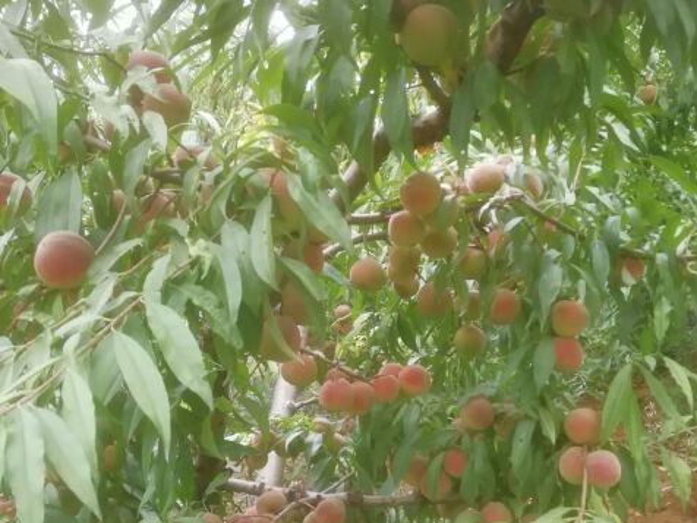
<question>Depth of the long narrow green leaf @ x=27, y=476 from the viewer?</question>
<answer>Somewhere near 0.98 m.</answer>
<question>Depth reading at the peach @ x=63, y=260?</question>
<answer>It's about 1.36 m away.</answer>
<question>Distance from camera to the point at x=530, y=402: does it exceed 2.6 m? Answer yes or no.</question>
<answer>no</answer>
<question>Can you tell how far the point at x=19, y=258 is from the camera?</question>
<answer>The depth is 1.51 m.</answer>
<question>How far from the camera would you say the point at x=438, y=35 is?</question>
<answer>Approximately 1.34 m.</answer>
